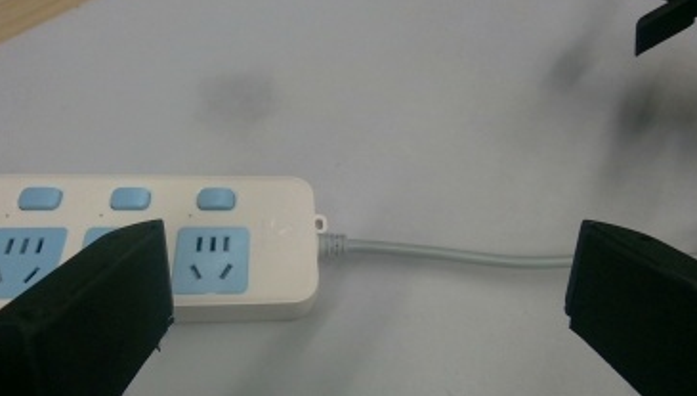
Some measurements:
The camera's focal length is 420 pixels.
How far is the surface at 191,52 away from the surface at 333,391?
Estimated: 253 millimeters.
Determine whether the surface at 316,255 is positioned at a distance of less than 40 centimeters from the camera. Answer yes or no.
Yes.
